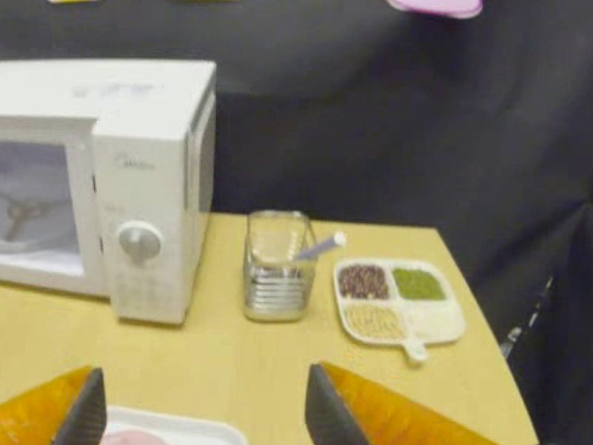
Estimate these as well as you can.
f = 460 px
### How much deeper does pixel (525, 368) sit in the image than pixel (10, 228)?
approximately 0.455 m

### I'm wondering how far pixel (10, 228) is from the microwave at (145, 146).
approximately 0.314 m

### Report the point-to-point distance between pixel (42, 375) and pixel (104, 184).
approximately 0.230 m

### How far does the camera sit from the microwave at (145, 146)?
approximately 0.342 m

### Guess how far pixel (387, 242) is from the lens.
approximately 0.677 m

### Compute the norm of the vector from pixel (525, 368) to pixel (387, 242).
approximately 0.649 m

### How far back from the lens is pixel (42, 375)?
approximately 0.373 m

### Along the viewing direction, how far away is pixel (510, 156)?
approximately 0.774 m

